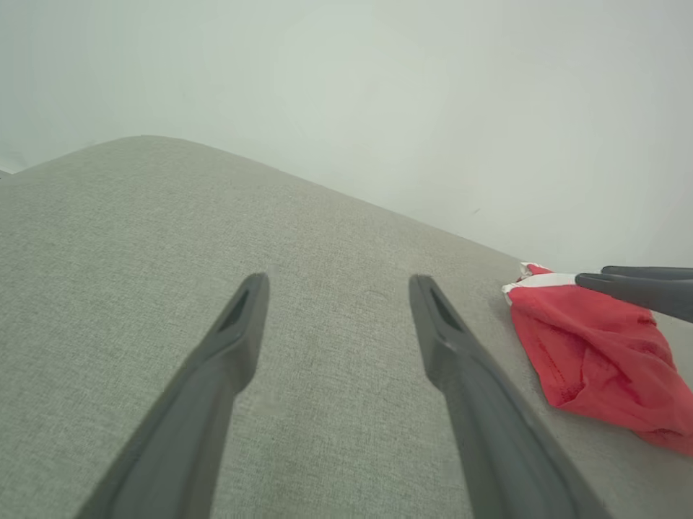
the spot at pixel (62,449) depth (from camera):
0.15 m
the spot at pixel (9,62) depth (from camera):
0.61 m
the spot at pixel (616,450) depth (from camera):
0.26 m
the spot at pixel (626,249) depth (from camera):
0.72 m
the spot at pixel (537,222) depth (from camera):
0.71 m
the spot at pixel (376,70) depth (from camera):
0.60 m
